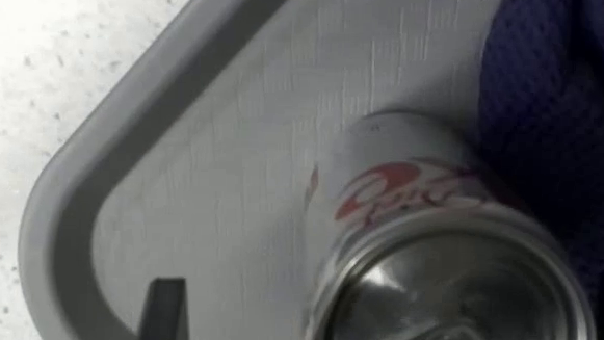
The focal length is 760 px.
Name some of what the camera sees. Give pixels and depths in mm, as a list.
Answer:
- silver can (450, 331): 146 mm

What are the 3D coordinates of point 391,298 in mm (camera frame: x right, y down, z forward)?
(17, 25, 145)

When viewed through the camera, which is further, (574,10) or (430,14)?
(430,14)

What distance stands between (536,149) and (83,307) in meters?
0.153

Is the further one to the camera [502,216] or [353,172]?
[353,172]

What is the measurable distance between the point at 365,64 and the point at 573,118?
6.3 centimetres

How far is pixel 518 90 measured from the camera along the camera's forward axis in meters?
0.212

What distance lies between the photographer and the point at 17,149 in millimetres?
248

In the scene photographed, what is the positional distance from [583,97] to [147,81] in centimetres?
12.1

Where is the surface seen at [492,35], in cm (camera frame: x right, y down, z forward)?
(5.2, -3.6, 21.5)

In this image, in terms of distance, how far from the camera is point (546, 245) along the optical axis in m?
0.143

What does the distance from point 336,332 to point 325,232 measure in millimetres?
28

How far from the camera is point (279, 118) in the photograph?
24.1 centimetres

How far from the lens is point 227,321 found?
10.24 inches

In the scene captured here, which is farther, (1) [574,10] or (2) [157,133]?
(2) [157,133]

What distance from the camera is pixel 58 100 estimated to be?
0.799ft

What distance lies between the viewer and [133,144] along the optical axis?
237 millimetres

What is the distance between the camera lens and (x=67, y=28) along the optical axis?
0.780 ft
